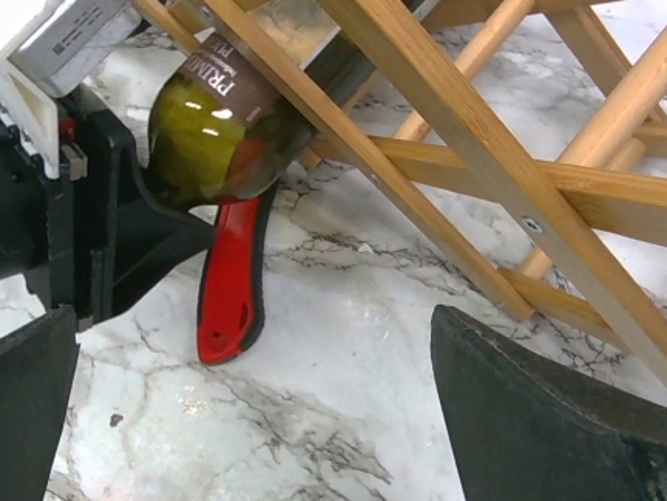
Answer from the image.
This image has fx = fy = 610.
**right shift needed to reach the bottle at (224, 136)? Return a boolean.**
False

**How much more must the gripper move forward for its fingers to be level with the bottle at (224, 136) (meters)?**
0.137 m

